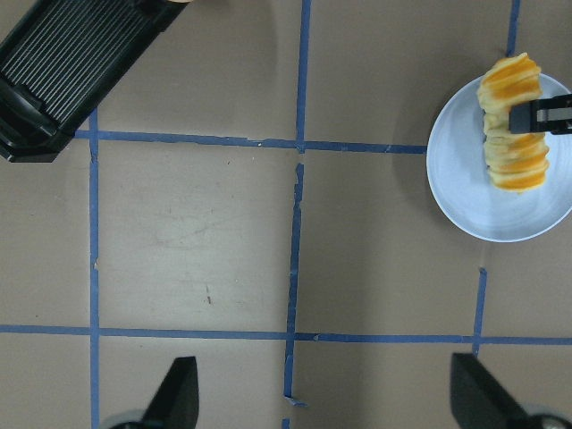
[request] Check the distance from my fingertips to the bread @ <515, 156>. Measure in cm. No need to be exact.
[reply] 39 centimetres
